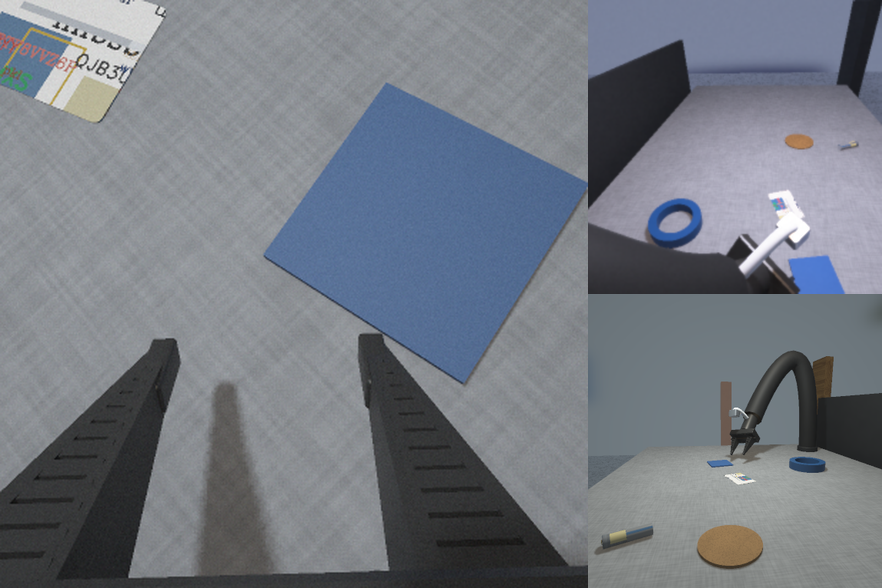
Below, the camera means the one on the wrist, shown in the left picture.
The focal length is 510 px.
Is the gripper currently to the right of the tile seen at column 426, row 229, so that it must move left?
No.
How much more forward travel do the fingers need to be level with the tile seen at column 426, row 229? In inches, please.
About 1.7 in along the axis.
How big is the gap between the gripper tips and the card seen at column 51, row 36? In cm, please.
Looks like 16.5 cm.
